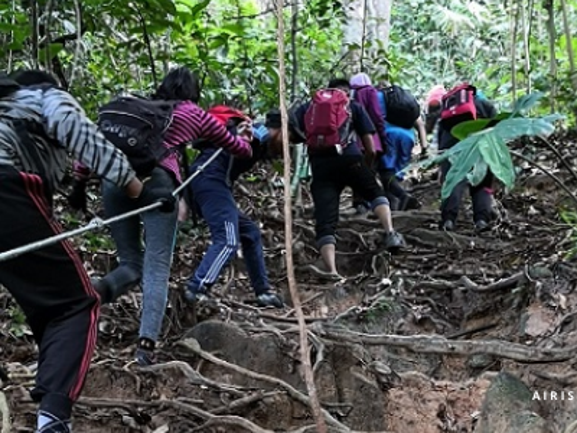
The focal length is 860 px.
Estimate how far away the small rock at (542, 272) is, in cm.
500.0
